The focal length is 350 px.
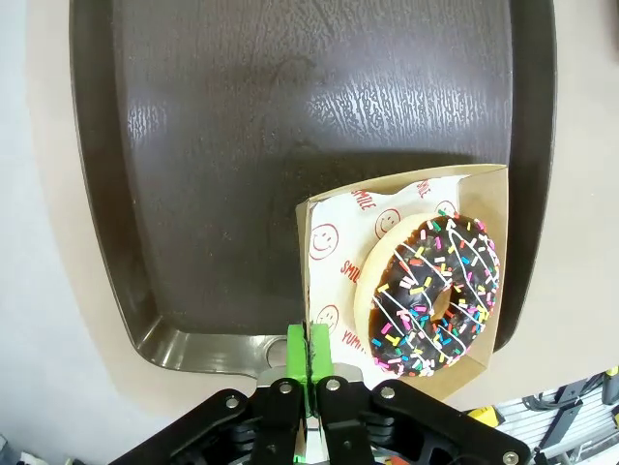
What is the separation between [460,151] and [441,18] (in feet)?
0.275

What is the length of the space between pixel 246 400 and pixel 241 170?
146 mm

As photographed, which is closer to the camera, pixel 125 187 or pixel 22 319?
pixel 125 187

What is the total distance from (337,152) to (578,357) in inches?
13.21

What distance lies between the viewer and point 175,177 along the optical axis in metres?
0.208

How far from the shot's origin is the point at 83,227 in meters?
0.223

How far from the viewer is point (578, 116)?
0.621ft

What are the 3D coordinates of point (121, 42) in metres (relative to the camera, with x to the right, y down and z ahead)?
(-0.117, -0.122, 0.173)

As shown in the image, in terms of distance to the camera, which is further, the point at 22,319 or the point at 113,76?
the point at 22,319

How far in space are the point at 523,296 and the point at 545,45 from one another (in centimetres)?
16.9

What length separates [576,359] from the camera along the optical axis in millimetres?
281

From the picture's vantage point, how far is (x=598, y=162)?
20.1 centimetres

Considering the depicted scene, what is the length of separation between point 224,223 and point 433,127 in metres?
0.143

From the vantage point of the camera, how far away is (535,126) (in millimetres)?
180

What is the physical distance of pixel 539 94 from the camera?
17.0 cm

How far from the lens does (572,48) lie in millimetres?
170

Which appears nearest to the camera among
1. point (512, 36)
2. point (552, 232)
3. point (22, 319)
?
point (512, 36)

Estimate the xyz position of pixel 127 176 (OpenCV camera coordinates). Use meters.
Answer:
(-0.120, -0.040, 0.207)

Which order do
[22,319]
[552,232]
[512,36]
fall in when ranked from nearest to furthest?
1. [512,36]
2. [552,232]
3. [22,319]

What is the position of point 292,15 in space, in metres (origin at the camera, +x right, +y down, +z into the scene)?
(-0.010, -0.126, 0.171)

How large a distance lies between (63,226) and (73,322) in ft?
0.304

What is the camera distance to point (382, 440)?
0.091 metres

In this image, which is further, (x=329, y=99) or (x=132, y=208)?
(x=132, y=208)
